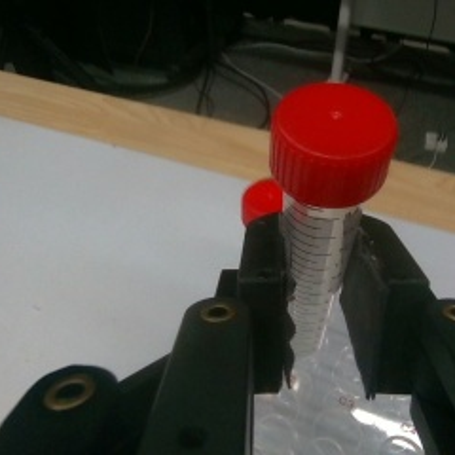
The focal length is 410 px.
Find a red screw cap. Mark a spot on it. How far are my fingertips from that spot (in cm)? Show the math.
Where the fingertips would meet: pixel (306, 251), depth ~ 11.2 cm
Red screw cap: pixel (334, 124), depth ~ 5.6 cm
Ahead = object depth - fingertip depth = 5.6 - 11.2 = -5.6 cm
Right of the fingertips ~ -0.1 cm
Down from the fingertips ~ -2.0 cm
Distance = sqrt(ahead**2 + right**2 + down**2) = sqrt((-5.6)**2 + (-0.1)**2 + (-2.0)**2) = 5.9 cm
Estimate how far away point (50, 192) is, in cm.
32.8
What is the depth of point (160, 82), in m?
1.608
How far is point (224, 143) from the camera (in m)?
0.410
